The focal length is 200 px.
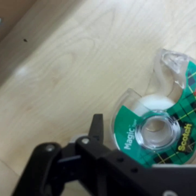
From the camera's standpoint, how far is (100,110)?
184 millimetres

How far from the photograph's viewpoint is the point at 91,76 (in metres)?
0.18

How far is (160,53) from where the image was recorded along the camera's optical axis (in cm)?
16.1

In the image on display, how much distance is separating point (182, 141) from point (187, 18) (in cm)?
10.0

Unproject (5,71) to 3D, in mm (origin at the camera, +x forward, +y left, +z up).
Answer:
(185, 80, 23)

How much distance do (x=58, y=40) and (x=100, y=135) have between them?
0.294 feet

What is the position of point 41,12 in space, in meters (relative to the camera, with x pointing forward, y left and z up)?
(0.168, 0.045, 0.069)

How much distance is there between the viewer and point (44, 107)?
190 millimetres

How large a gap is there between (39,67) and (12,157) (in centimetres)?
9.5

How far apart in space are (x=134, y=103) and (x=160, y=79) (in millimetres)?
30

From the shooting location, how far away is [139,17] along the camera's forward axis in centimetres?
15.9

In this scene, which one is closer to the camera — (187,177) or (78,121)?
(187,177)

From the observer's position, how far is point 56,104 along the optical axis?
187mm

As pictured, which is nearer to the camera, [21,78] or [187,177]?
[187,177]

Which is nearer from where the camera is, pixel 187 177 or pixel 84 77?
pixel 187 177

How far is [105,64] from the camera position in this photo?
6.76 inches

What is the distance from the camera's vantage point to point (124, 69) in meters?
0.17
